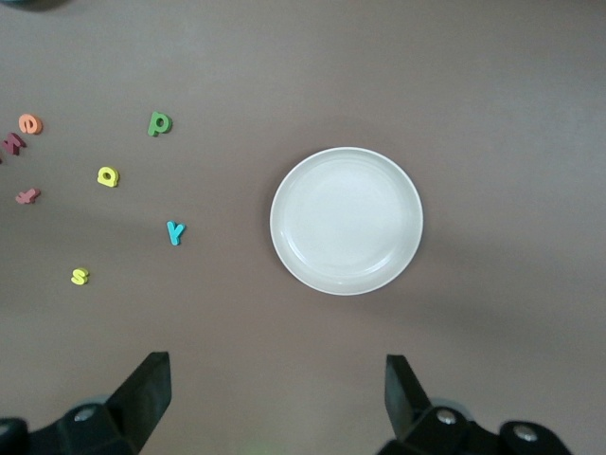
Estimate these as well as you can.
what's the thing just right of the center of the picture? a round white plate
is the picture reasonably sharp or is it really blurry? reasonably sharp, slightly soft
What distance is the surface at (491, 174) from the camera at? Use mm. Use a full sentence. The camera sees the surface at (491, 174) at a depth of 473 millimeters.
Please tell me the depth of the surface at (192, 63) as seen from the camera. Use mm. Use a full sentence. From the viewpoint of this photo, the surface at (192, 63) is 468 millimeters away.
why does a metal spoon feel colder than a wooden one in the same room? metal conducts heat away from your hand faster than wood does.
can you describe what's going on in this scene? a round white plate sits on a plain grayish-brown surface, with several small colorful letters scattered off to the left. two black gripper fingers poke in from the bottom edge, and the plate looks empty.
